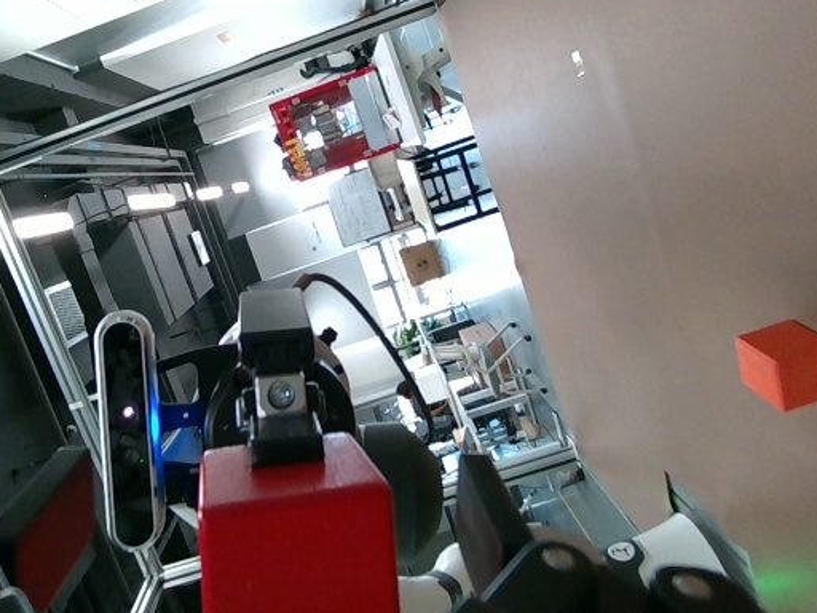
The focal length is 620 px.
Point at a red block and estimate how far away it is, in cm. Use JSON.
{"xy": [297, 538], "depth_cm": 13.2}
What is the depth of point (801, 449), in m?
0.585
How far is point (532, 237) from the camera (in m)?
1.335
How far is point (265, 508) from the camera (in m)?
0.131
